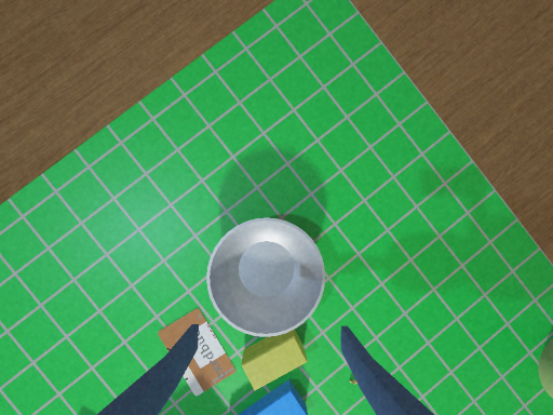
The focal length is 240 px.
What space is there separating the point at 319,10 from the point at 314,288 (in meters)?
0.322

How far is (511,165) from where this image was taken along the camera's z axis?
3.977 ft

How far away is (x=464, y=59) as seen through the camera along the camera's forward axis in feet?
3.965

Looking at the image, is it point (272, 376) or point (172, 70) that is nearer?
point (272, 376)

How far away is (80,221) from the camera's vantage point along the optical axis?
0.886 ft

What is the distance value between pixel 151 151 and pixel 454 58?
1557 millimetres

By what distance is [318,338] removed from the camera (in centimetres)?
28.0

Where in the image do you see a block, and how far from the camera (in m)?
(272, 358), 0.248 m

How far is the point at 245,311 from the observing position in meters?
0.259

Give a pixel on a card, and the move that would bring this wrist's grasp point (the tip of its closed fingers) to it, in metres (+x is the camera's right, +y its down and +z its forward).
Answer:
(207, 356), offset (-0.075, 0.096, 0.136)

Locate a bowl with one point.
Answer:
(266,277)

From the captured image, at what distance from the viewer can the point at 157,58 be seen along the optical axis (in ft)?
3.750

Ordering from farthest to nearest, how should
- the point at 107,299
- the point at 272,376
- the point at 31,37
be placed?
1. the point at 31,37
2. the point at 107,299
3. the point at 272,376

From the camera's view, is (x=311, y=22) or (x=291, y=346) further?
(x=311, y=22)

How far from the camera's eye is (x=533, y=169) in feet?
3.992

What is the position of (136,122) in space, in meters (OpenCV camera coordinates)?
(-0.161, -0.097, 0.274)

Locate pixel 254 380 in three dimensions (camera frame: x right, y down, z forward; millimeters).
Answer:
(-23, 180, 247)

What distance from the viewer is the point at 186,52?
1.149 meters

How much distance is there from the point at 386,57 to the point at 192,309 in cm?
37.5

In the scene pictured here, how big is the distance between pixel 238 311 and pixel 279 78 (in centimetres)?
26.9
